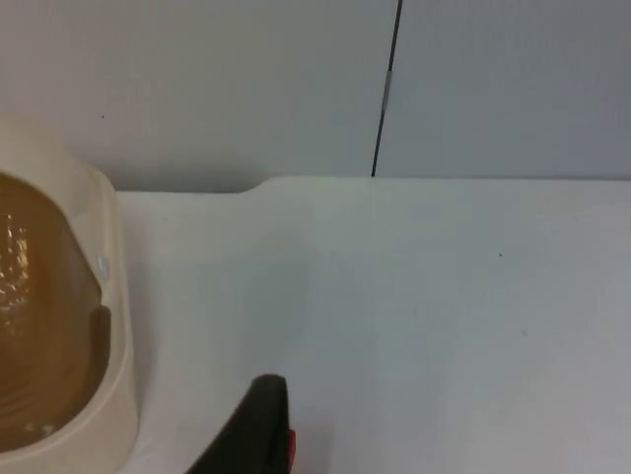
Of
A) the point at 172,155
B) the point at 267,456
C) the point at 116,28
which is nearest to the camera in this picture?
the point at 267,456

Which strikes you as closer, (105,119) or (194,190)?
(105,119)

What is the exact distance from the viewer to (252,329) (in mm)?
576

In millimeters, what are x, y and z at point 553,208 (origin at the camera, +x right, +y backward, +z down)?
(271, -686, -51)

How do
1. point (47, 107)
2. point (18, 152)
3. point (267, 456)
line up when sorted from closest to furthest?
point (267, 456) → point (18, 152) → point (47, 107)

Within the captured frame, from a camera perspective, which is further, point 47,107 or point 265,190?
point 265,190

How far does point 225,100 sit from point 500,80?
274mm

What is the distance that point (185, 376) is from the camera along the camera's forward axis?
0.54 meters

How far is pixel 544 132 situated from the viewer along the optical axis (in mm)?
655

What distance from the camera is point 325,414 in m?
0.53

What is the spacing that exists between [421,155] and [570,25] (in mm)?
197

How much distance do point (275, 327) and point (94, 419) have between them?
8.91 inches

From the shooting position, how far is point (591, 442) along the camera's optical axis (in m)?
0.52

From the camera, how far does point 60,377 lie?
37.5cm

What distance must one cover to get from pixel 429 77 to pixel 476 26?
0.214 ft

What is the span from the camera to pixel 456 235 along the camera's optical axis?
0.66 meters

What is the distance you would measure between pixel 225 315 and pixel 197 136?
0.20m

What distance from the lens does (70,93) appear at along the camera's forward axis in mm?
603

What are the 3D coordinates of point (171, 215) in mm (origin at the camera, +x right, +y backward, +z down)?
(-158, -661, -42)

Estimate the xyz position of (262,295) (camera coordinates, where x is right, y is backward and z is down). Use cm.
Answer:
(-5.2, -60.0, 4.2)

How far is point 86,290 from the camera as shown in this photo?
41.1 centimetres

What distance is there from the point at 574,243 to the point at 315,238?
0.28 m

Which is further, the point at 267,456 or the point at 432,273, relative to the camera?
the point at 432,273
